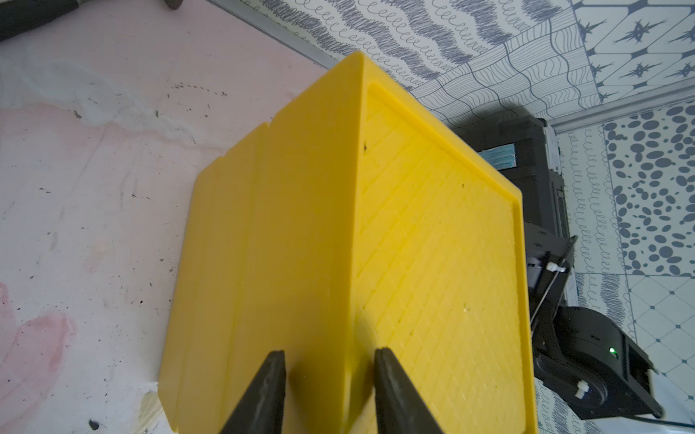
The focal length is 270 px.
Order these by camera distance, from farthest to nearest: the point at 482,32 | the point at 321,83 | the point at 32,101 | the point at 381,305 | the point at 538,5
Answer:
the point at 482,32 > the point at 538,5 > the point at 32,101 > the point at 321,83 > the point at 381,305

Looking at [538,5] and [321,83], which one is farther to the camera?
[538,5]

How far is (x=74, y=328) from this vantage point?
0.189 meters

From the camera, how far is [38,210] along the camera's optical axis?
0.598 ft

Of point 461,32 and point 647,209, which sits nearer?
point 461,32

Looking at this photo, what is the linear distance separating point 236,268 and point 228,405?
59 mm

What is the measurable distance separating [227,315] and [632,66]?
2.276 ft

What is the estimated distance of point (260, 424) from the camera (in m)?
0.064

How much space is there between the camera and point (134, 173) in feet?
0.736

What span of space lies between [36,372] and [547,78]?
72.4 cm

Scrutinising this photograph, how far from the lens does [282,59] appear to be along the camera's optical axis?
35.6 cm

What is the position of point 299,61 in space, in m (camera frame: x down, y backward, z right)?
(-0.207, -0.375, -0.070)

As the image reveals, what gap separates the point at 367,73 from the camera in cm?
10.2

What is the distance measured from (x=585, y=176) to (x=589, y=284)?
0.235 metres

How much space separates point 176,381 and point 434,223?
0.663ft

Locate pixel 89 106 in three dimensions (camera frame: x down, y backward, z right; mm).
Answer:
(-87, -208, -215)

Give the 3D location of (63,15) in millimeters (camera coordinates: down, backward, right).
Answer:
(-155, -202, -233)

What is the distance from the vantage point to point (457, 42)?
39.6cm

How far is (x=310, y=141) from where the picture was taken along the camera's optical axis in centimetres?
11.5

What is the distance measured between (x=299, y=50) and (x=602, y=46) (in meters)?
0.448

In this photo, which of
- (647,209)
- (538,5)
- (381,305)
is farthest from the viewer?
(647,209)

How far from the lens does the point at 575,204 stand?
0.672 meters

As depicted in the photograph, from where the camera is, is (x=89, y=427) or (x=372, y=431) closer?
(x=372, y=431)
